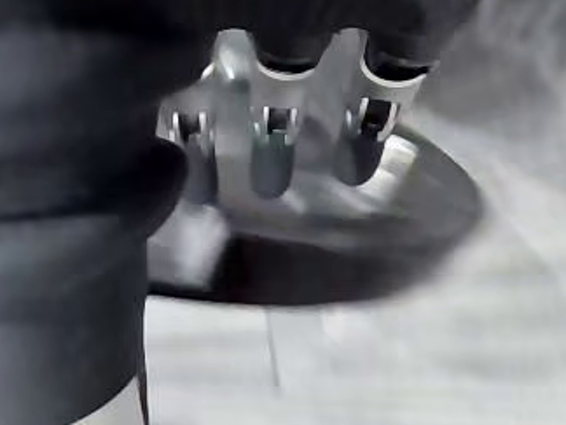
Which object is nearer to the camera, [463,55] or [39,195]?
[39,195]

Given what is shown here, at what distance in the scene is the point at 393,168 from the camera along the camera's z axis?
208mm

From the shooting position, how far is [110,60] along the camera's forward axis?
50 millimetres

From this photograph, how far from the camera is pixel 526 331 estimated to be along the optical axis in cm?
59.8

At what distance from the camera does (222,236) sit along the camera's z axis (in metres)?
0.200

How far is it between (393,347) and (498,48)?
0.396 m

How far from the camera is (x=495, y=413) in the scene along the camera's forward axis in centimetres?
62.6

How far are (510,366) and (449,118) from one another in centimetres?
30.6

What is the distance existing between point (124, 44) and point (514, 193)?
0.622m

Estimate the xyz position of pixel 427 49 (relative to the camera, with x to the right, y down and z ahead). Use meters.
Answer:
(0.022, -0.025, 0.086)

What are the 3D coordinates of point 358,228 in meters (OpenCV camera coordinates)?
(0.031, 0.007, 0.216)

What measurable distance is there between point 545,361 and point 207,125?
0.586m

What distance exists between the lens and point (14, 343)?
64mm

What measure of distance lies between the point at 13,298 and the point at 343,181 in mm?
97

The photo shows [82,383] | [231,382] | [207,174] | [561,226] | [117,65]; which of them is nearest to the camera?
[117,65]

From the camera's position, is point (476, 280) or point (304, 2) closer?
point (304, 2)

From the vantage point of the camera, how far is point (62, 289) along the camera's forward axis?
0.202 feet

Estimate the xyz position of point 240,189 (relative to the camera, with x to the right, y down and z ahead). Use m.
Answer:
(-0.016, -0.008, 0.196)

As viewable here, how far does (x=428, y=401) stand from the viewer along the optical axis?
0.690 meters

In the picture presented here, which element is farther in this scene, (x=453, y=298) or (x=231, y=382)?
(x=231, y=382)

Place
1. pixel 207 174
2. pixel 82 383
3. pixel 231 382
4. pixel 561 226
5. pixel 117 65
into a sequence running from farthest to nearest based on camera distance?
pixel 231 382 > pixel 561 226 > pixel 207 174 > pixel 82 383 > pixel 117 65

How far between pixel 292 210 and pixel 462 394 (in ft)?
1.821

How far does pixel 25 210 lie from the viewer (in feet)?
0.182
